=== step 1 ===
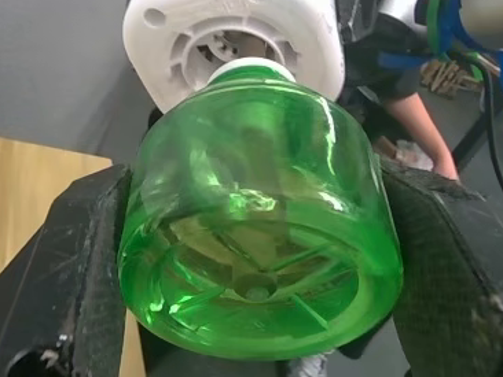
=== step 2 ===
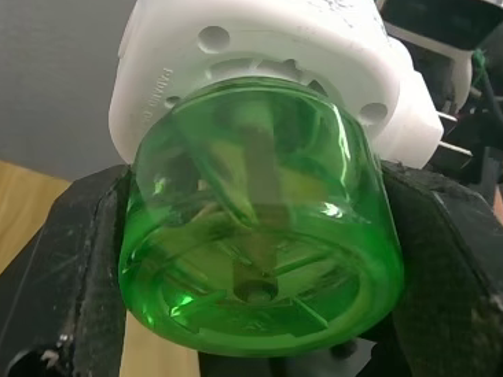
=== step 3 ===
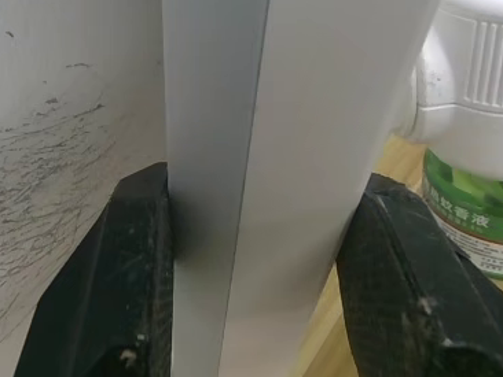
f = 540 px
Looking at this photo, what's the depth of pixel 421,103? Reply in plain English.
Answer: Pixel 421,103 is at a depth of 115 mm.
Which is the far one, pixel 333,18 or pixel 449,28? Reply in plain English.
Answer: Seen from the camera, of pixel 333,18 and pixel 449,28 the further one is pixel 449,28.
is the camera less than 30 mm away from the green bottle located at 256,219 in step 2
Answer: no
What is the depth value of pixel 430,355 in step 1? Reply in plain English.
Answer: Measured from the camera, pixel 430,355 in step 1 is 79 mm away.
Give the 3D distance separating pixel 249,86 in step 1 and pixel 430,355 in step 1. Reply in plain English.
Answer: The actual distance between pixel 249,86 in step 1 and pixel 430,355 in step 1 is close to 49 mm.
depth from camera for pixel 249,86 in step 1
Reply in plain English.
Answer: From the lens, pixel 249,86 in step 1 is about 91 mm away.
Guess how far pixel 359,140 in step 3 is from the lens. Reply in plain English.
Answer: Pixel 359,140 in step 3 appears at a camera distance of 70 mm.
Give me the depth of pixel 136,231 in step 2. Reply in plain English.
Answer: Relative to the camera, pixel 136,231 in step 2 sits at a depth of 77 mm.
